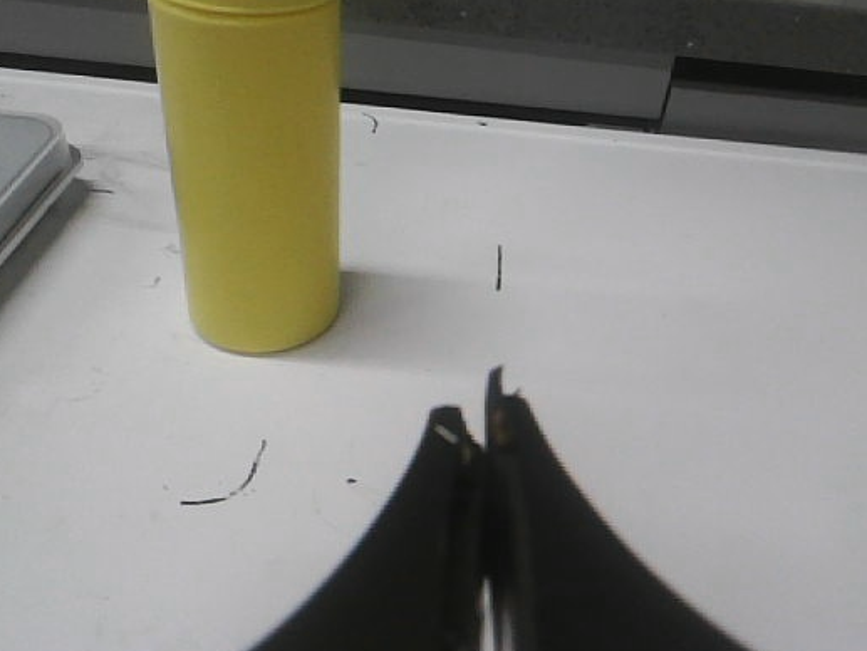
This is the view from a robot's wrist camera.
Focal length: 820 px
<question>Please report the up or down distance, in the wrist camera image, between the gripper's pointing line and the seasoning bottle located at [254, 126]. Tell me briefly.</question>
<answer>Go 10 mm up.</answer>
<question>Should the end effector go left or right so it's aligned with the seasoning bottle located at [254, 126]? Tell me briefly.</question>
<answer>Left, as far as I can tell.</answer>
<question>Would the gripper still be short of the seasoning bottle located at [254, 126] after advancing 250 mm in the direction it points?</question>
<answer>no</answer>
